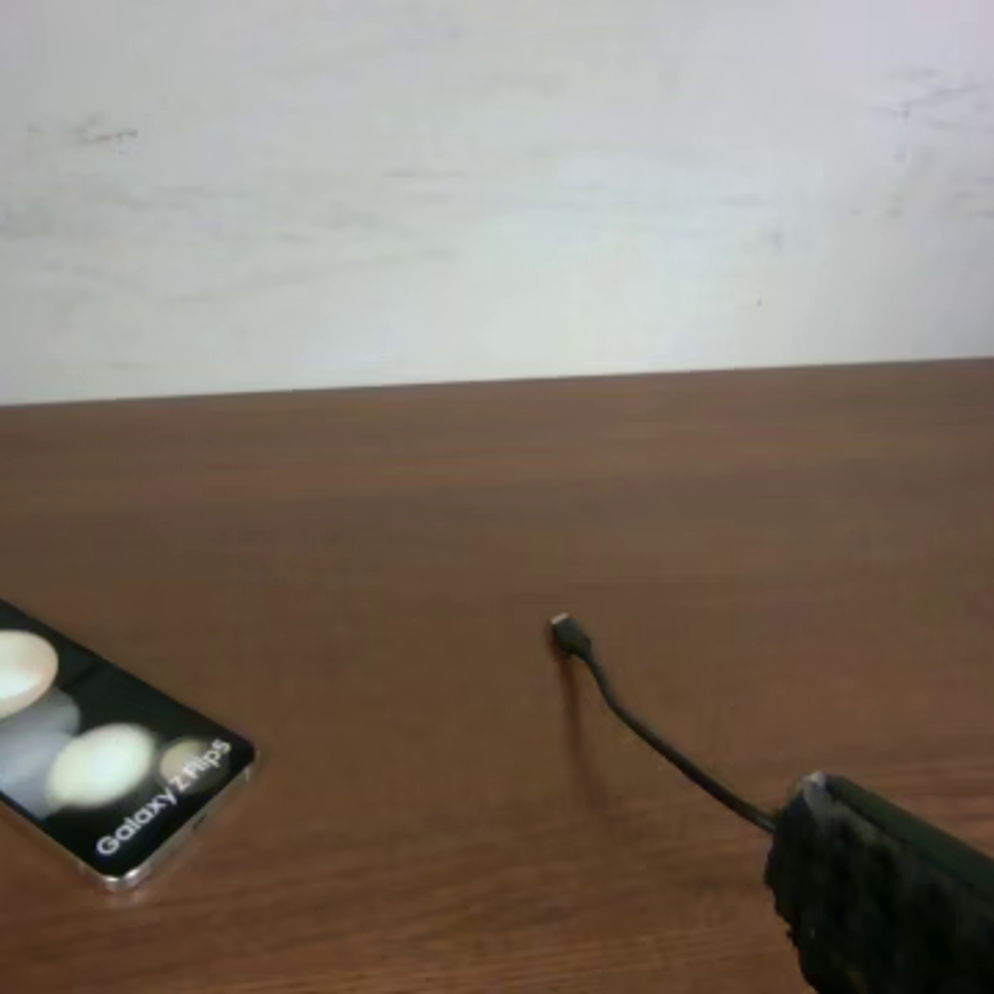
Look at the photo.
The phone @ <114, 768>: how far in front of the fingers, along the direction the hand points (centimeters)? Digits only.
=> 17.1
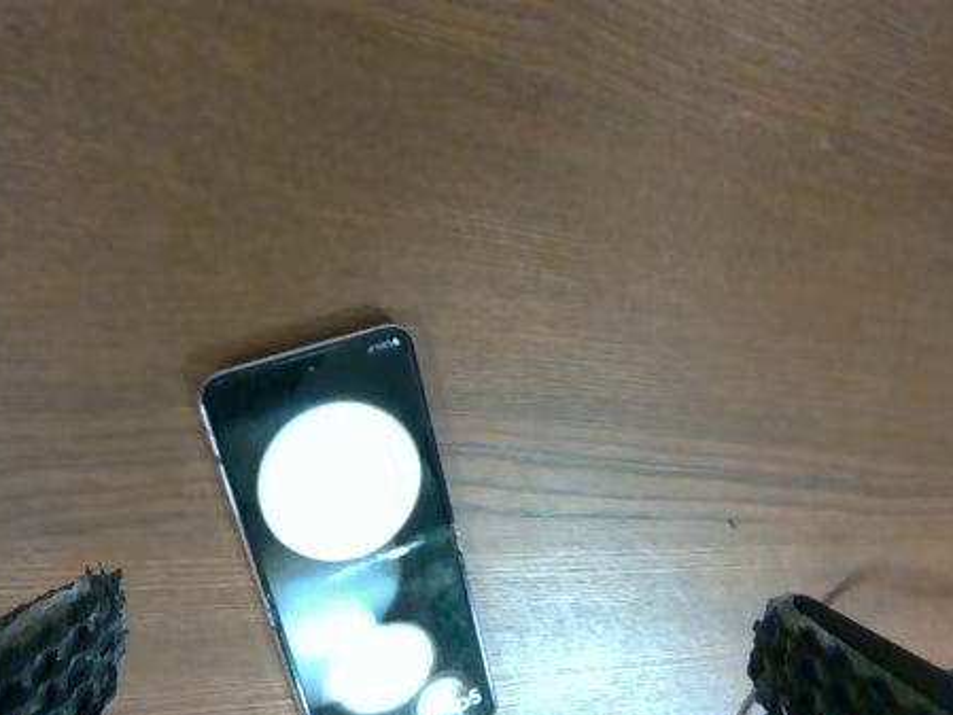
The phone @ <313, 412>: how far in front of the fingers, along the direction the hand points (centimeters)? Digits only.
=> 13.0
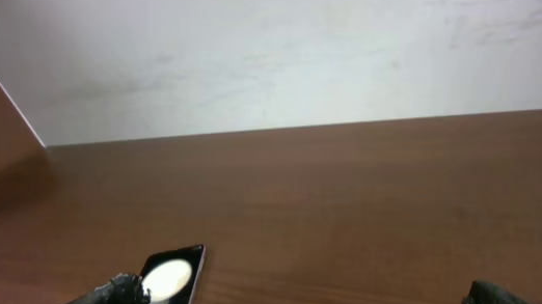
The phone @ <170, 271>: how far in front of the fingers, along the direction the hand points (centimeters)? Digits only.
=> 21.6
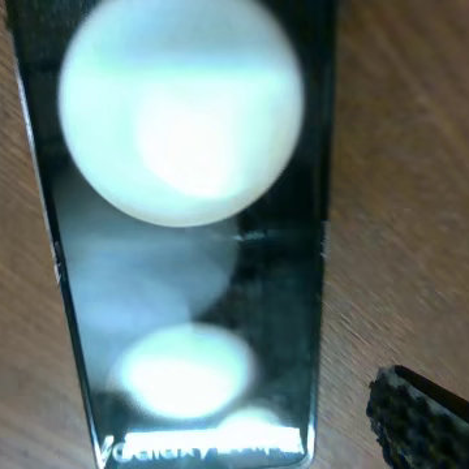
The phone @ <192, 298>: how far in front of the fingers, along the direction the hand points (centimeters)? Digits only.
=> 2.5
